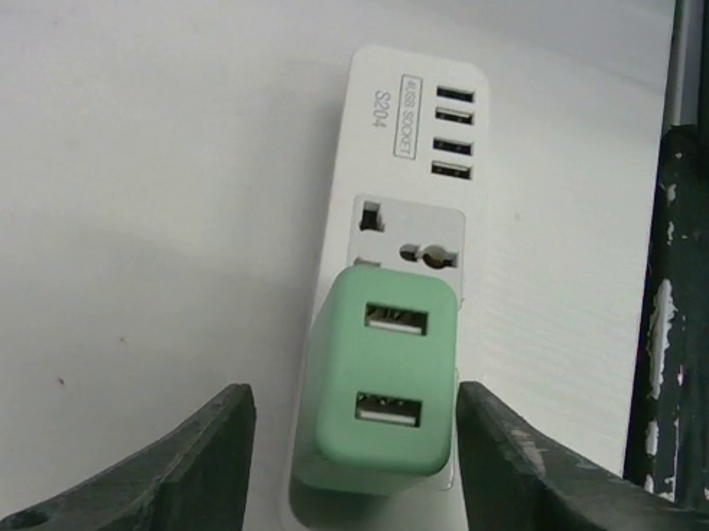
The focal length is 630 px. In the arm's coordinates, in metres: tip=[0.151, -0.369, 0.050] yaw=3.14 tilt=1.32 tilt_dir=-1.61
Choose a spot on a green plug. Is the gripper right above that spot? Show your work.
Green plug: at (377, 409)
Going straight down, the gripper lands at: (355, 395)
Gap right in the picture: about 0.000 m
Gap up in the picture: about -0.013 m
Picture right, in the arm's axes = (cos(yaw), sin(yaw)) = (cos(3.14), sin(3.14)) = (-1.000, 0.002)
Picture up, in the arm's axes = (-sin(yaw), cos(yaw)) = (-0.002, -1.000)
Move = gap right * picture right + gap up * picture up = 0.000 * (-1.000, 0.002) + (-0.013) * (-0.002, -1.000) = (0.000, 0.013) m
Goal = tip + move = (0.151, -0.369) + (0.000, 0.013) = (0.151, -0.356) m
Distance to move = sqrt(0.000^2 + 0.013^2) = 0.013 m
Lined up (within 0.02 m)? 0.013 < 0.02, so yes
